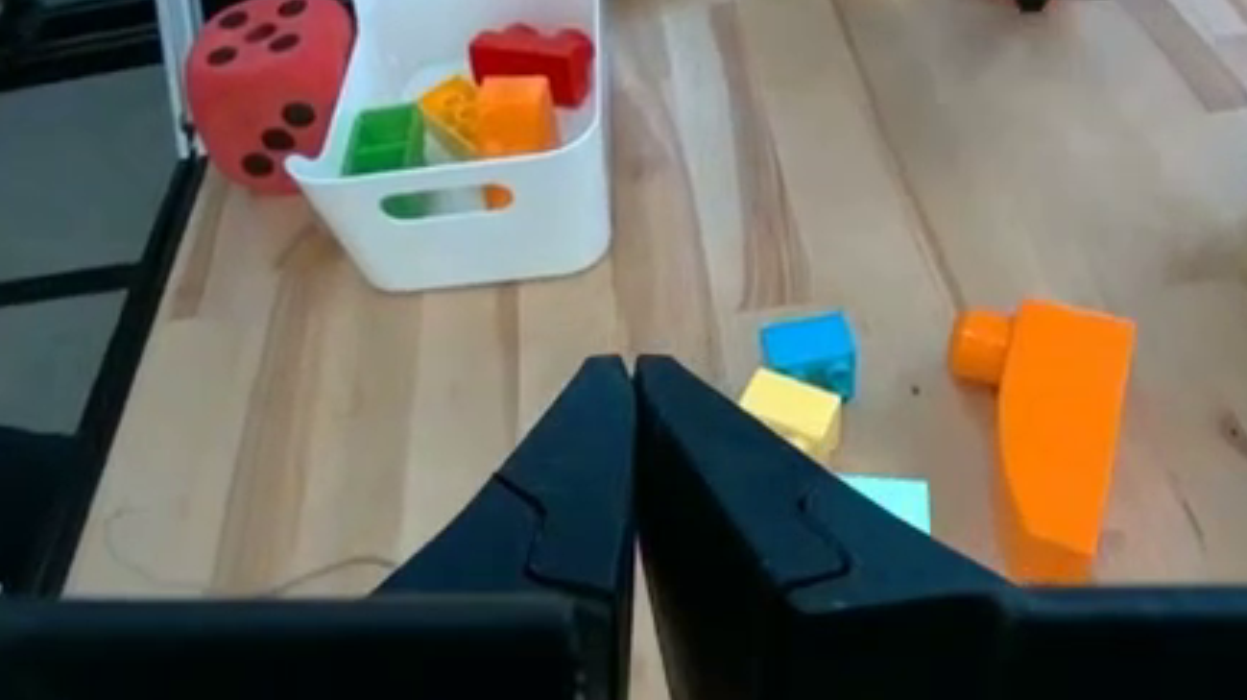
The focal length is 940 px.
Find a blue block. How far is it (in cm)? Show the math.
Location: (807, 344)
Opposite edges: (761, 355), (853, 355)
Apparent size = 853 - 761 = 92 px
True size ≈ 3.3 cm
Distance from the camera = focal length · true size / apparent size = 940 · 3.3 / 92 = 33.7 cm
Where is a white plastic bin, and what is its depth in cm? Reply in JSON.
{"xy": [467, 243], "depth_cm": 41.9}
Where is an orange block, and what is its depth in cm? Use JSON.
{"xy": [1052, 352], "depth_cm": 32.7}
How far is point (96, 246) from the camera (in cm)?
185.5
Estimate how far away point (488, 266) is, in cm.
43.0
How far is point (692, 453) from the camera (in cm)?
8.1
